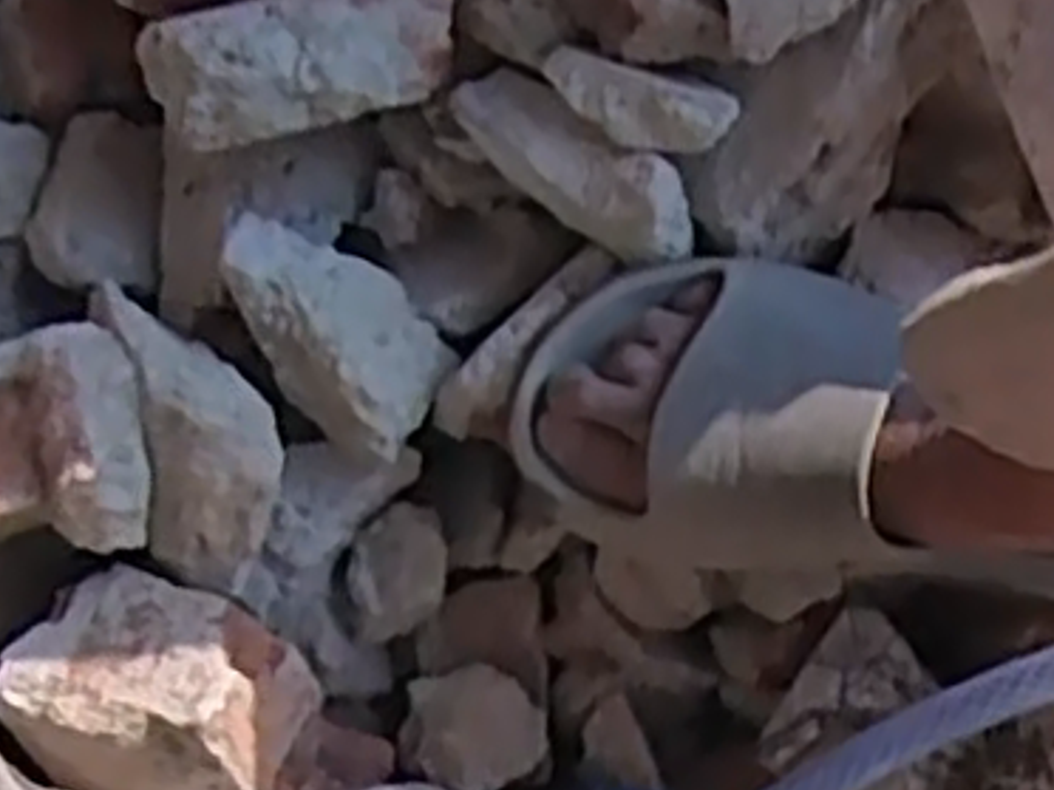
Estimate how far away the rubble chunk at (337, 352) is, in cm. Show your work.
Edge pixels: (230, 228), (422, 420)
Real size: about 10.7 cm
Size in the image = sqrt((422 - 230)^2 + (420 - 228)^2) = 272 px
Focal length: about 1710 px
Distance from the camera = focal length * real size / size in the image = 1710 * 10.7 / 272 = 67.3 cm
